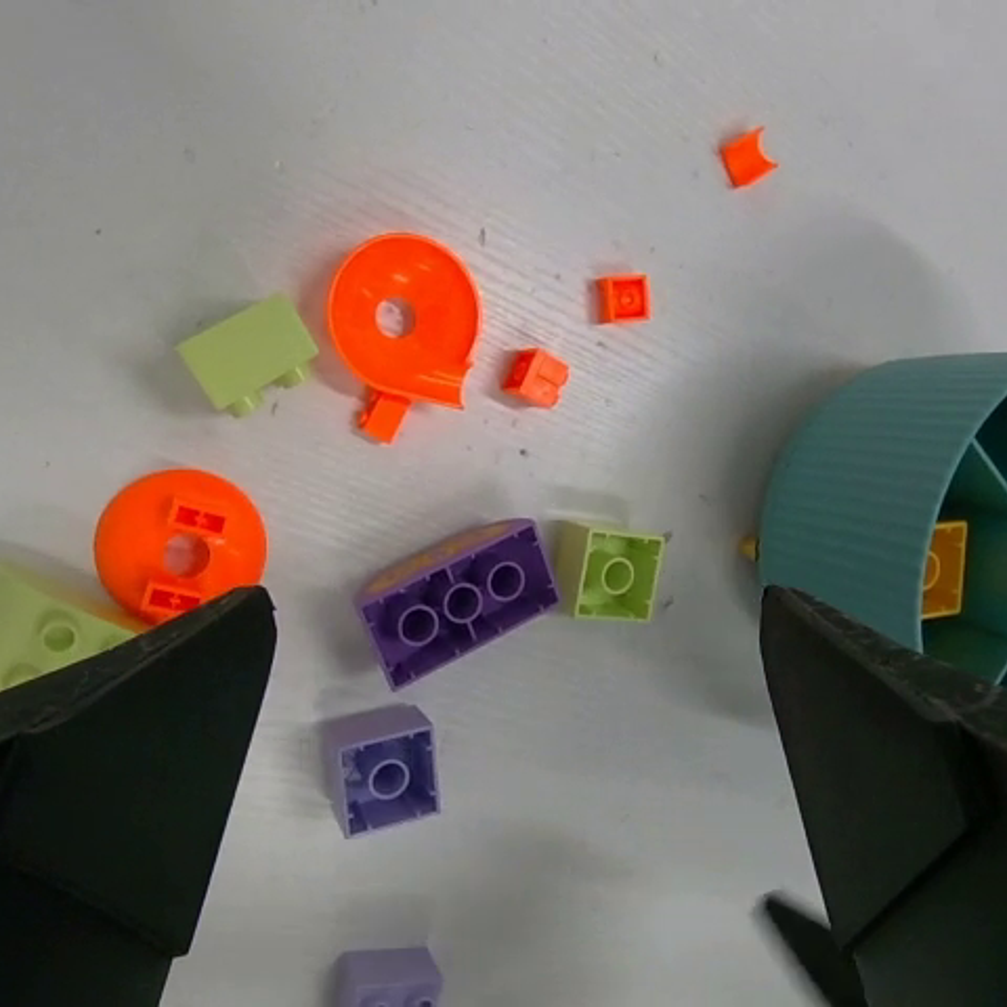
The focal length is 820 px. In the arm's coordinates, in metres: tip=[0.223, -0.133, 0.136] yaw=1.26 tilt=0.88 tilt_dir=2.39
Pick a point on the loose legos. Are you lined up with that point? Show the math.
Loose legos: pixel (460, 601)
Where the gripper would land if it went straight down: (342, 524)
Gap right in the image ≈ 0.035 m
Gap up in the image ≈ -0.026 m
Image right, in the arm's axes = (cos(yaw), sin(yaw)) = (cos(1.26), sin(1.26)) = (0.306, 0.952)
Image up, in the arm's axes = (-sin(yaw), cos(yaw)) = (-0.952, 0.306)
Move = gap right × image right + gap up × image up = 0.035 × (0.306, 0.952) + (-0.026) × (-0.952, 0.306) = (0.035, 0.025) m
New position = tip + move = (0.223, -0.133) + (0.035, 0.025) = (0.258, -0.108) m
Length of the move = √(0.035² + 0.025²) = 0.043 m
Lined up (within 0.02 m)? 0.043 ≥ 0.02, so no
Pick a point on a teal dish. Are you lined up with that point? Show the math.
Teal dish: pixel (852, 525)
Where the gripper would land if it went straight down: (342, 524)
Gap right in the image ≈ 0.152 m
Gap up in the image ≈ -0.002 m
Image right, in the arm's axes = (cos(yaw), sin(yaw)) = (cos(1.26), sin(1.26)) = (0.306, 0.952)
Image up, in the arm's axes = (-sin(yaw), cos(yaw)) = (-0.952, 0.306)
Move = gap right × image right + gap up × image up = 0.152 × (0.306, 0.952) + (-0.002) × (-0.952, 0.306) = (0.048, 0.144) m
New position = tip + move = (0.223, -0.133) + (0.048, 0.144) = (0.271, 0.011) m
Length of the move = √(0.048² + 0.144²) = 0.152 m
Lined up (within 0.02 m)? 0.152 ≥ 0.02, so no
